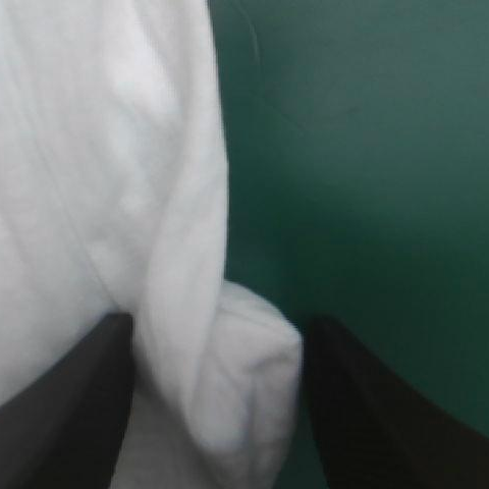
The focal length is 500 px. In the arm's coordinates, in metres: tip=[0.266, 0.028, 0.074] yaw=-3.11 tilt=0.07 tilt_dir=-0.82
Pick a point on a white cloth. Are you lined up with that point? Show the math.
White cloth: pixel (58, 163)
Spot straight below the gripper: (220, 353)
Offset right in the image ≈ -0.037 m
Offset up in the image ≈ 0.045 m
Image right, in the arm's axes = (cos(yaw), sin(yaw)) = (cos(-3.11), sin(-3.11)) = (-1.000, -0.032)
Image up, in the arm's axes = (-sin(yaw), cos(yaw)) = (0.032, -1.000)
Move = offset right × image right + offset up × image up = -0.037 × (-1.000, -0.032) + 0.045 × (0.032, -1.000) = (0.038, -0.044) m
New position = tip + move = (0.266, 0.028) + (0.038, -0.044) = (0.304, -0.016) m
Length of the move = √(0.038² + (-0.044)²) = 0.058 m
Lined up (within 0.02 m)? 0.058 ≥ 0.02, so no
